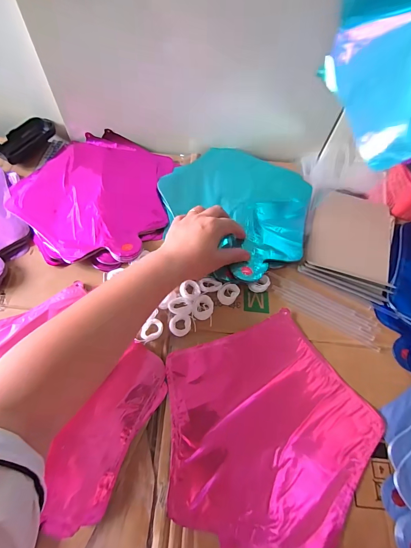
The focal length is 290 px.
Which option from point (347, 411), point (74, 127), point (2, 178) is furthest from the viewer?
point (74, 127)

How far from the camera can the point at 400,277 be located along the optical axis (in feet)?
1.397

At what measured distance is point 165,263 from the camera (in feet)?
1.045

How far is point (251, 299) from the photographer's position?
39.8 cm

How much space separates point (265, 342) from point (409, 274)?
9.43 inches

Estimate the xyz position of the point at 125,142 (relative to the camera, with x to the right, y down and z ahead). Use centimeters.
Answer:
(-14.9, -24.1, 53.2)

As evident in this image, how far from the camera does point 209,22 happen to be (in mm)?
608

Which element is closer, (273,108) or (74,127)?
(74,127)

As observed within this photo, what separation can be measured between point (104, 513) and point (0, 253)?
0.343 metres

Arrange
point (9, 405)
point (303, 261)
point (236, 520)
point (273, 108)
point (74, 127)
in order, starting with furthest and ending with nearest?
1. point (273, 108)
2. point (74, 127)
3. point (303, 261)
4. point (236, 520)
5. point (9, 405)

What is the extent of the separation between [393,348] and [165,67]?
26.02 inches

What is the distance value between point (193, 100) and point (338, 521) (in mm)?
744

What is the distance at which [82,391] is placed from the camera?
23.7 centimetres

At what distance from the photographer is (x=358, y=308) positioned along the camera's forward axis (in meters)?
0.402

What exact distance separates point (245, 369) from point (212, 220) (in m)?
0.183

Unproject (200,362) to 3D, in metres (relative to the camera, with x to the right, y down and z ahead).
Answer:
(-0.007, 0.107, 0.351)

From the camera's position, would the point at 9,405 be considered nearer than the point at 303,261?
Yes

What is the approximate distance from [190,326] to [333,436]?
0.643 ft

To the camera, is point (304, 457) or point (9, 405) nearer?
point (9, 405)

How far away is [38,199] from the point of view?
443 millimetres

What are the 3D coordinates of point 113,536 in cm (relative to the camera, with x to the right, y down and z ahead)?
(-9.0, 25.7, 27.7)

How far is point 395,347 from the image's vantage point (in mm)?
382

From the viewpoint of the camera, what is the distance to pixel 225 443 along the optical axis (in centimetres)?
31.8
